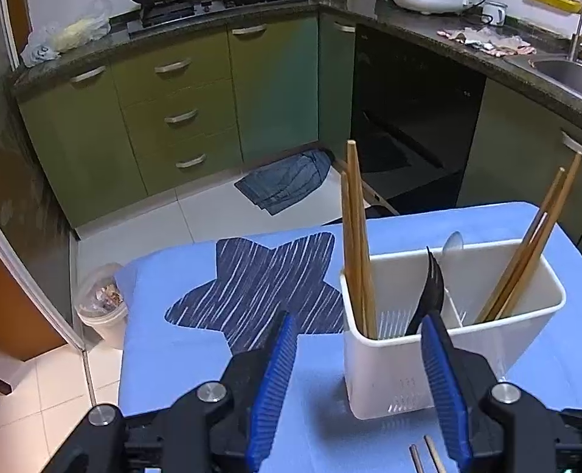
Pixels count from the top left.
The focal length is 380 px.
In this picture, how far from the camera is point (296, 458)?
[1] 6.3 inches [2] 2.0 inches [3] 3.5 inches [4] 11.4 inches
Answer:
4
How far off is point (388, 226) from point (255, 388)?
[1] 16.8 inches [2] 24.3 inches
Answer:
1
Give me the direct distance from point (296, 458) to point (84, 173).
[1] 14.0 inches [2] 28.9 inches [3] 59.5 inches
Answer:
3
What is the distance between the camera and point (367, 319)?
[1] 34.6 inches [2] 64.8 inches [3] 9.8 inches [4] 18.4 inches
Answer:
3
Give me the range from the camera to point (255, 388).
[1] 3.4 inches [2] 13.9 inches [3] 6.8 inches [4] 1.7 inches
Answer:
1
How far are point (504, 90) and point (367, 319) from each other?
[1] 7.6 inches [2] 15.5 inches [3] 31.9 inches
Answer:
3
